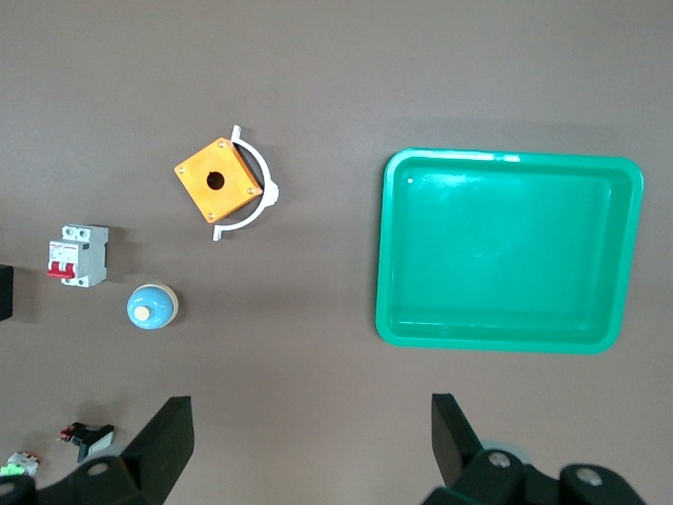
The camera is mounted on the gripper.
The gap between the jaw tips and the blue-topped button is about 17.6 inches.
